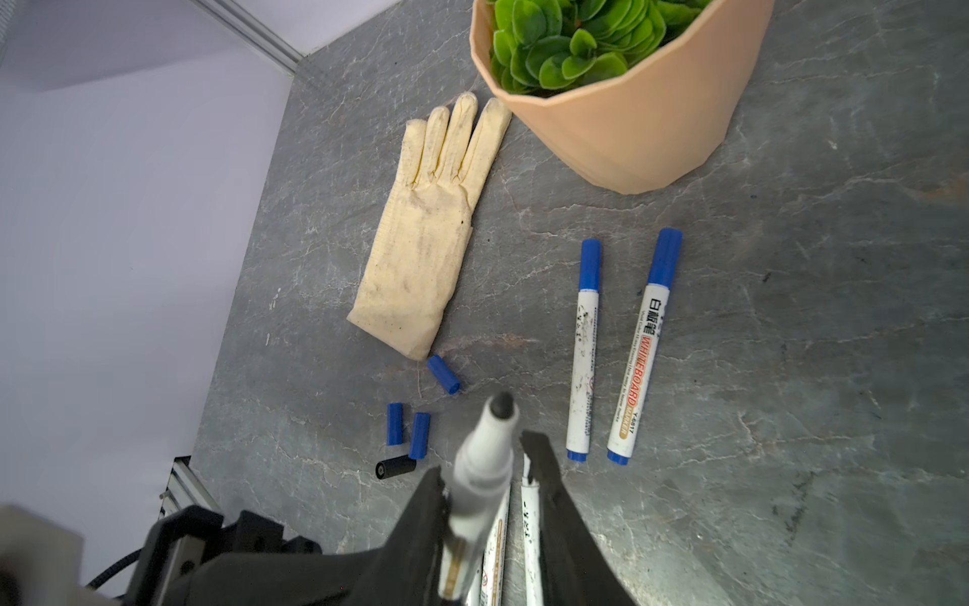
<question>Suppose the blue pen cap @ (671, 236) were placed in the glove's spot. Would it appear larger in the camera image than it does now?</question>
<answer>No.</answer>
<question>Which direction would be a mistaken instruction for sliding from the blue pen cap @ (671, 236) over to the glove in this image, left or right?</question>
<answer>Right.</answer>
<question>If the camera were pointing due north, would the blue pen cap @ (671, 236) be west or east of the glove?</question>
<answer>East.</answer>
